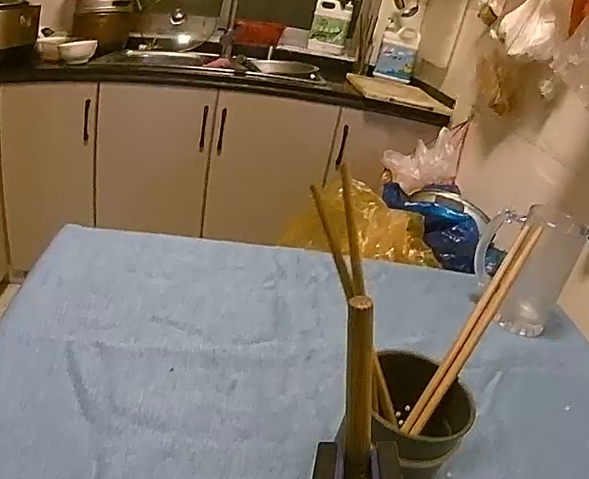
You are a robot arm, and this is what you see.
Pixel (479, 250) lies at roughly 58 centimeters from the camera.
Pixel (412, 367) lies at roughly 32 centimeters from the camera.
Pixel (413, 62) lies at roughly 176 centimeters from the camera.
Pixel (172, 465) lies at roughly 32 centimeters from the camera.
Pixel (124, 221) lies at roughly 157 centimeters from the camera.
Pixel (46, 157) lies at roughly 144 centimeters from the camera.
